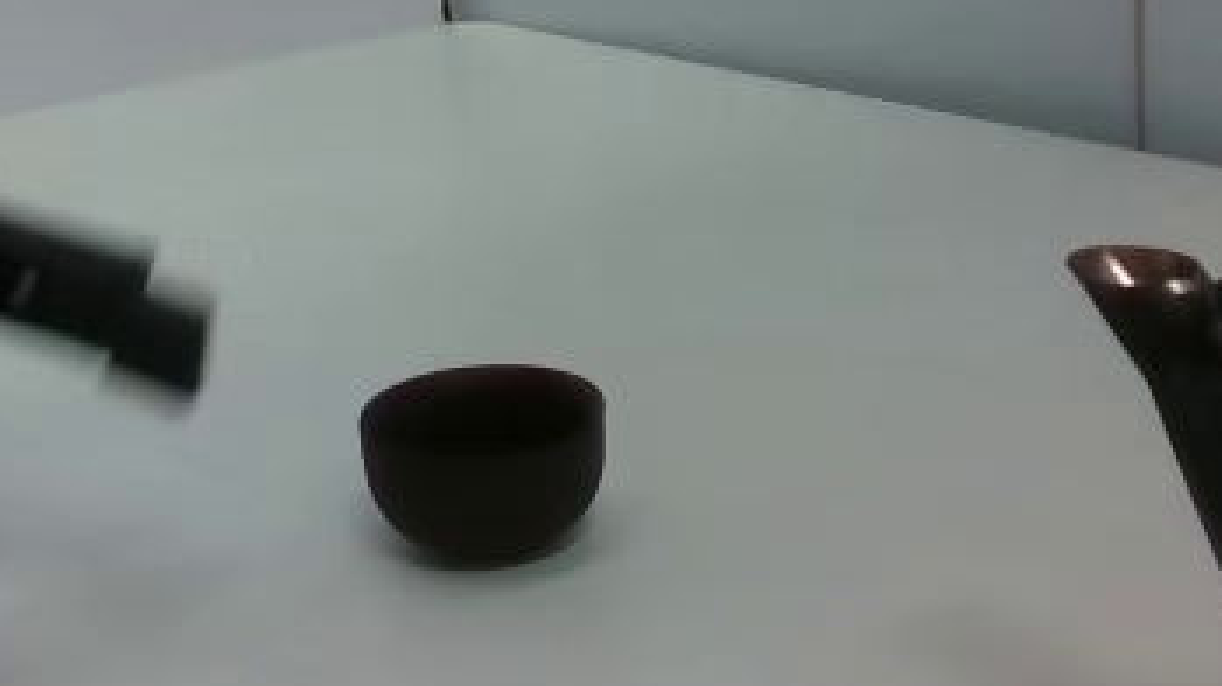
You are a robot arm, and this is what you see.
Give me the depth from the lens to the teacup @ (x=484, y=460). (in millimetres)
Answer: 417
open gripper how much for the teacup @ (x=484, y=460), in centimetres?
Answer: 4.9
